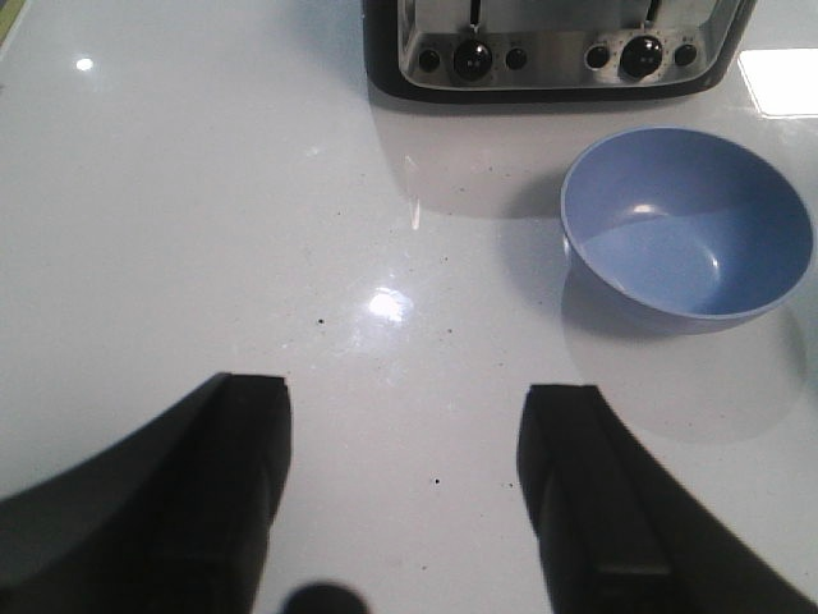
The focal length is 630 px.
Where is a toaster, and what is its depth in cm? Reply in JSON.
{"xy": [430, 50], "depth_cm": 43.6}
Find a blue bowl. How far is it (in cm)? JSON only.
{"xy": [688, 230], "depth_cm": 40.1}
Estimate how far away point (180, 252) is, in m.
0.412
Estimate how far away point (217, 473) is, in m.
0.087
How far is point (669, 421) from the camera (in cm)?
34.2
